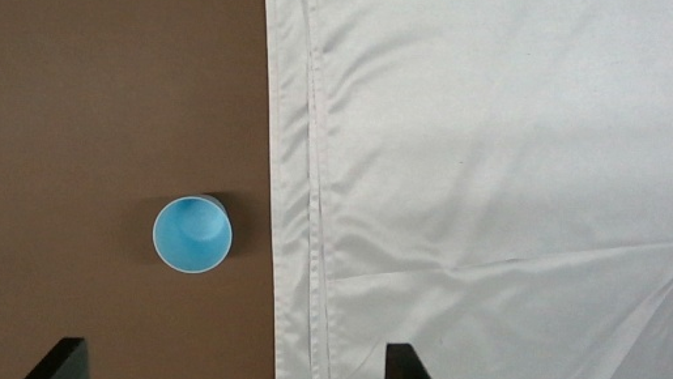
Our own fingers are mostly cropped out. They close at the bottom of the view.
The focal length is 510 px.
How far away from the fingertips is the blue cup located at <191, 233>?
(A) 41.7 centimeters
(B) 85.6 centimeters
A
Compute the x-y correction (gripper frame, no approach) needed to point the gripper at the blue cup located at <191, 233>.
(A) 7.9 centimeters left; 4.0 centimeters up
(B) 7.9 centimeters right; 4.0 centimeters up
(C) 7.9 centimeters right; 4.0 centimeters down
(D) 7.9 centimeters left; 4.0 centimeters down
D
